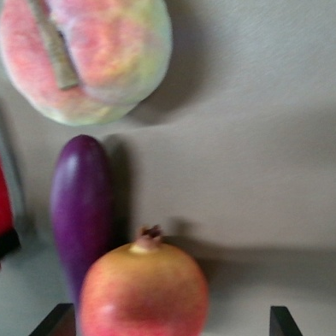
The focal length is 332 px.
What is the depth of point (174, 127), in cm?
20.0
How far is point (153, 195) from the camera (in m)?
0.221
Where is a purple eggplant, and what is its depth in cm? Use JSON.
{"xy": [81, 210], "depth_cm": 19.8}
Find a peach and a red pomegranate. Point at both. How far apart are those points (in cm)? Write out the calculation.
Peach: at (83, 51), depth ≈ 13.3 cm
Red pomegranate: at (143, 308), depth ≈ 16.9 cm
Gap in the image plane ≈ 11.8 cm
Depth gap = 16.9 - 13.3 = 3.6 cm
Total distance = √(gap in the image plane² + depth gap²) = √(11.8² + 3.6²) = 12.3 cm
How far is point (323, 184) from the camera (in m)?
0.179
